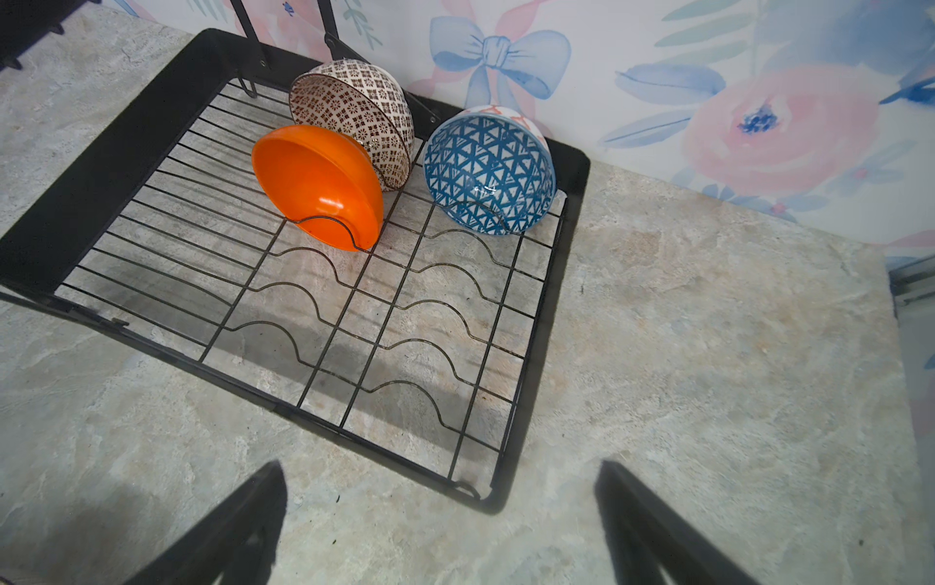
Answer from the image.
<question>On which side of the gripper does the orange bowl at (316, 175) appear in the picture, right or left?</question>
<answer>Left.</answer>
<question>What direction should the gripper shift laterally to get farther from the white lattice bowl at (348, 98)?</question>
<answer>Right.</answer>
